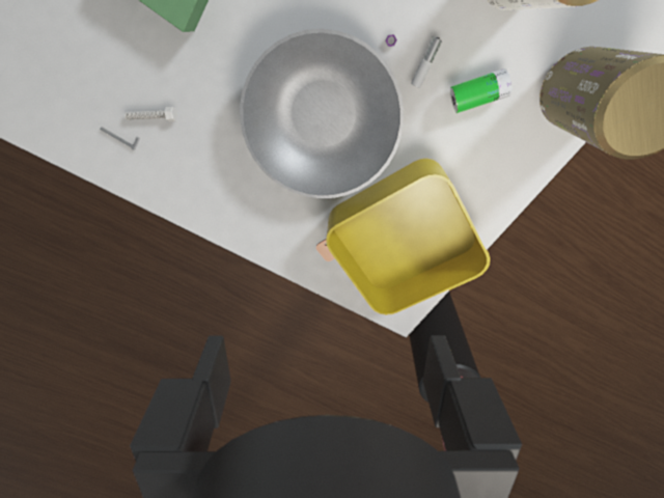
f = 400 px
How far into the scene is the bin seen at column 406, row 239, counting from the camera? (Unit: cm) Return JSON.

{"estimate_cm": 47.3}

What's the distance between the bolt seen at column 166, row 114 and the point at column 86, row 194? (Unit: cm) Return JSON.

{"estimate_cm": 107.6}

Judging from the image, how far is the can seen at column 608, row 100 from the battery seen at column 426, row 61? (Unit: cm) Return JSON.

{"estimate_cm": 15.4}

Need the farther of the can seen at column 608, row 100 and the bolt seen at column 166, row 114 from the camera. Return JSON.

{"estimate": "bolt"}

What's the depth of the nut seen at column 393, row 43 in this frame? (Unit: cm) Return JSON.

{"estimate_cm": 37.1}

what depth is the hex key seen at column 120, row 139 at
(Unit: cm) Return JSON.

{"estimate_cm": 42.6}

Find the distance between the point at column 86, row 194 and the camera. (Unit: cm) Return JSON.

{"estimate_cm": 127.8}

